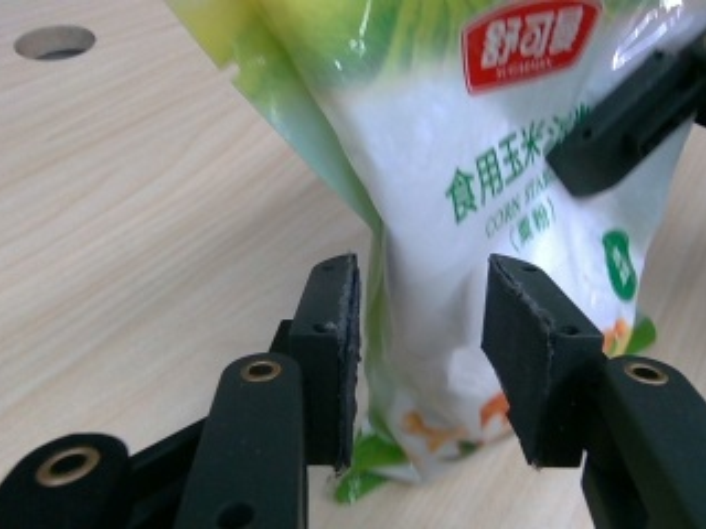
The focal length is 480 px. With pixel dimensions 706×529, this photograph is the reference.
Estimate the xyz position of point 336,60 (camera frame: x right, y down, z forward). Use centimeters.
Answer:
(-0.3, -4.1, 9.6)

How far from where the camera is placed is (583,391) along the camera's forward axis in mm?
72

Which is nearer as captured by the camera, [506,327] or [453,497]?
[506,327]

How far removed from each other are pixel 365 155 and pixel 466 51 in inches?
1.29

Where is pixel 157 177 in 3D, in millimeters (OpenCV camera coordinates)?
(-104, -47, 264)

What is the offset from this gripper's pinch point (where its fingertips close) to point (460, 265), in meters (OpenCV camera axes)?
(0.012, -0.007, 0.013)

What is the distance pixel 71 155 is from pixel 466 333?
0.808 ft

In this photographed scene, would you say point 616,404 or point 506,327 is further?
point 506,327

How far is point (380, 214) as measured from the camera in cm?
11.3

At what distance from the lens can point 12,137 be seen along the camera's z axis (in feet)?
0.91

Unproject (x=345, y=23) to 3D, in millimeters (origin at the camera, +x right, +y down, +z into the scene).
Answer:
(-1, -47, 94)

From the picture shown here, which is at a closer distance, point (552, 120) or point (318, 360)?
point (318, 360)

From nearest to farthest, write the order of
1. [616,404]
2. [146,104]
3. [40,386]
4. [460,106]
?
[616,404], [460,106], [40,386], [146,104]

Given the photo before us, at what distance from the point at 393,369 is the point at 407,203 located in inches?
2.00

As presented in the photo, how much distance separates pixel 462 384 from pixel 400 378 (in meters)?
0.02

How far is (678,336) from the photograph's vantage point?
8.49 inches

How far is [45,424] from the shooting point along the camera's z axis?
18.2cm

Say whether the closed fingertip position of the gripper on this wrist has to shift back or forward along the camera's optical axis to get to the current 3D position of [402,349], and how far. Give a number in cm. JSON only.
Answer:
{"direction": "forward", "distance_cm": 1.8}

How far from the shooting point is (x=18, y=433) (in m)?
0.18

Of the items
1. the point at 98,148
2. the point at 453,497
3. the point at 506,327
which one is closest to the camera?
the point at 506,327

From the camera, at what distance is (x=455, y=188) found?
0.12 meters

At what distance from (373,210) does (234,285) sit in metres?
0.12

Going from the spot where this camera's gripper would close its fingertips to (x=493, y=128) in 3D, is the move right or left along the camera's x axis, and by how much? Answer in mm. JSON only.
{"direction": "right", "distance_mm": 18}

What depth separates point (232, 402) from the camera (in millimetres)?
65

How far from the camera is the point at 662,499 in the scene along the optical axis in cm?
4.9

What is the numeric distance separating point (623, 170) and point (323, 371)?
10.8cm

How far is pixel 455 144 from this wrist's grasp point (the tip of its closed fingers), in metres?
0.04
